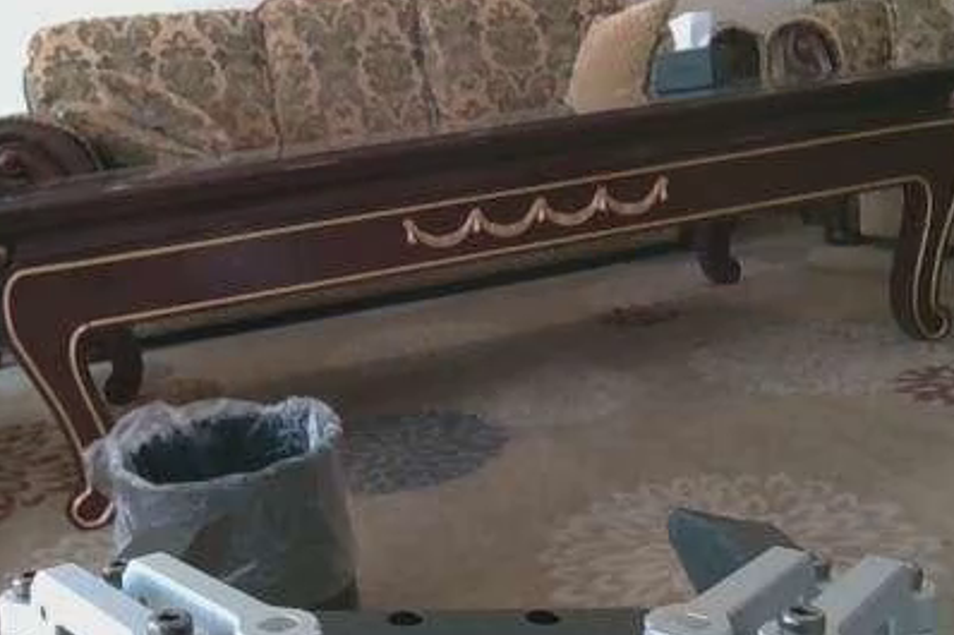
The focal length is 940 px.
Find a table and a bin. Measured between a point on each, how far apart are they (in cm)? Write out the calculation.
Table: at (473, 204), depth ~ 142.5 cm
Bin: at (221, 492), depth ~ 79.8 cm
Gap in the image plane ~ 40.9 cm
Depth gap = 142.5 - 79.8 = 62.7 cm
Total distance = sqrt(gap in the image plane**2 + depth gap**2) = sqrt(40.9**2 + 62.7**2) = 74.9 cm
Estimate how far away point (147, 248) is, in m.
1.324
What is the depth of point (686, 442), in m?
1.383
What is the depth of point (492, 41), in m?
3.065
